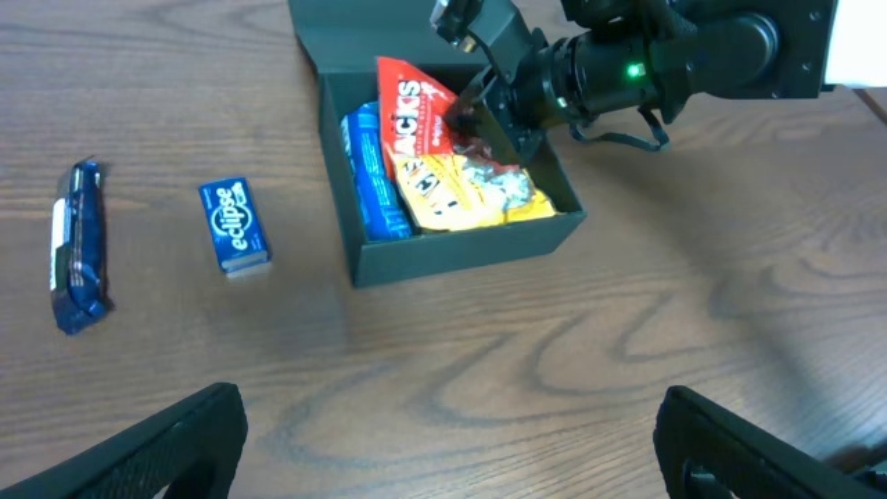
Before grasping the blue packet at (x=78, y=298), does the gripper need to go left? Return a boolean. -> True
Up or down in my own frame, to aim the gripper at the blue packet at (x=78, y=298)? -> Down.
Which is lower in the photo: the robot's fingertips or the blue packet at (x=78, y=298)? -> The robot's fingertips.
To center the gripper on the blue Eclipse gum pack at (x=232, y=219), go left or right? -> Left.
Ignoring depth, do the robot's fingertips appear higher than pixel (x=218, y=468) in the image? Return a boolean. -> True.
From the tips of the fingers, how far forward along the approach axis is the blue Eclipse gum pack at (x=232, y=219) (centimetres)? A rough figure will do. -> About 27 centimetres.
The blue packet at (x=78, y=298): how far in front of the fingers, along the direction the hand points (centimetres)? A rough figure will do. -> About 20 centimetres.
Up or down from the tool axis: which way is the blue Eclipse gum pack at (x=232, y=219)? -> Down.
